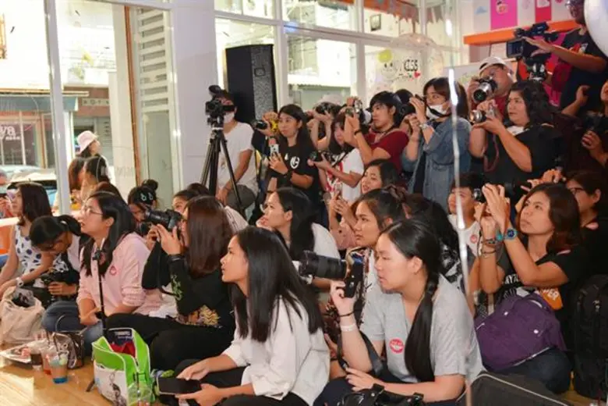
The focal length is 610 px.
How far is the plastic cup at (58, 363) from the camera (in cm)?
302.0
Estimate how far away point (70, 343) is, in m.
3.13
